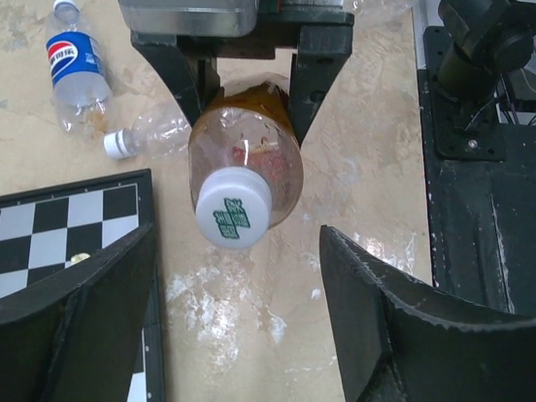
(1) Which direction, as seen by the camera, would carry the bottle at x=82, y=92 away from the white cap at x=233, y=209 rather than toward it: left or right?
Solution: Left.
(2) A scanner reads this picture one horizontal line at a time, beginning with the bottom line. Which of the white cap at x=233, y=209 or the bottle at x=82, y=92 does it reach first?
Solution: The white cap.
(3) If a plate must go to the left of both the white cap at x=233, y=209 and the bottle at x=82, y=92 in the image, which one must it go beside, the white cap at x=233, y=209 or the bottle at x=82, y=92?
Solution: The bottle.
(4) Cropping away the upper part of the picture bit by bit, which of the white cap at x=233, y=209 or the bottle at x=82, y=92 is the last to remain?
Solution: The white cap.
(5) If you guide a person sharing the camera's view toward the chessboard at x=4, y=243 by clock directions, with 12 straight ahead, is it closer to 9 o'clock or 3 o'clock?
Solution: 9 o'clock.
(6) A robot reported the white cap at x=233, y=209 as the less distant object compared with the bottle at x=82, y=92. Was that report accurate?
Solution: Yes.
